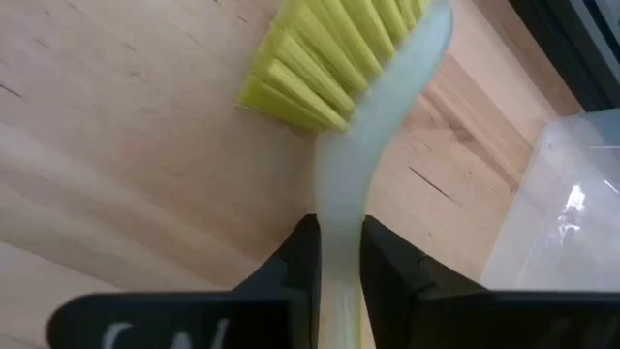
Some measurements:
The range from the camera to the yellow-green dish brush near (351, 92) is 9.4 centimeters.
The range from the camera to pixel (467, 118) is 13.6 centimeters.
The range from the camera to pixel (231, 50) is 9.4 centimeters.
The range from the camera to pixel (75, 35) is 7.9 centimeters.
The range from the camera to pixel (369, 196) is 11.8 centimeters.
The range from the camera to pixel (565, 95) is 16.3 centimeters.
